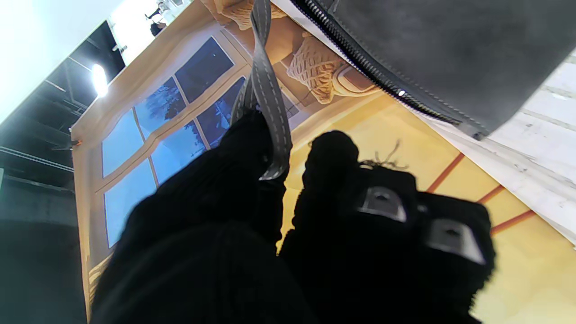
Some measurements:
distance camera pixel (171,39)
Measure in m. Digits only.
1.043

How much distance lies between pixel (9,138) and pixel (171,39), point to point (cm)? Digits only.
212.2

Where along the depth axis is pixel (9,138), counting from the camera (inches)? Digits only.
80.0

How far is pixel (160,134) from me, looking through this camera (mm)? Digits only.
843

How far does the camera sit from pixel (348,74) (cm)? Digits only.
69.1

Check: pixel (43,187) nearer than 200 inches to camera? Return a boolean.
true

